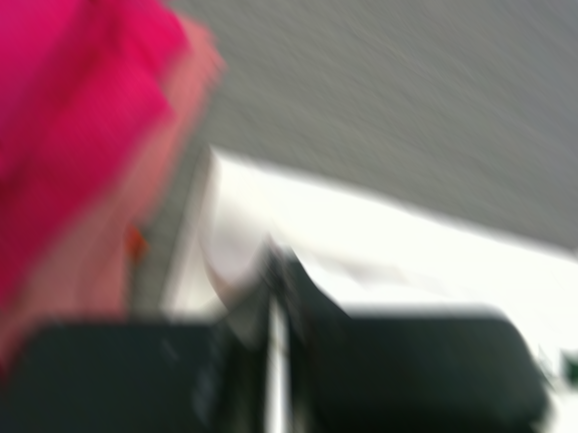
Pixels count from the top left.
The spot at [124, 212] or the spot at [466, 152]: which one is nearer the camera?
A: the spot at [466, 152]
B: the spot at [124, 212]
B

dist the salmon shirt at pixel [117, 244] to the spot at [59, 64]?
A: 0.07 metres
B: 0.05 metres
A

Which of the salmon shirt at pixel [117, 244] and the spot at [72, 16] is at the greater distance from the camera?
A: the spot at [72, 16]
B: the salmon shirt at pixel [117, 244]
B

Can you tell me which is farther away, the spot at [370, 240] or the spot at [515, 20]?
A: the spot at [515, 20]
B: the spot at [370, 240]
A

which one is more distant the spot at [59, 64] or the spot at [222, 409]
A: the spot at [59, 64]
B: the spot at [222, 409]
A

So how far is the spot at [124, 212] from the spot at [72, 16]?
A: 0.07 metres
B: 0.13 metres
A

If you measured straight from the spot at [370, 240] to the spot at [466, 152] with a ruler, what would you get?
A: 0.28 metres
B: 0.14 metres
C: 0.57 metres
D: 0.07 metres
B

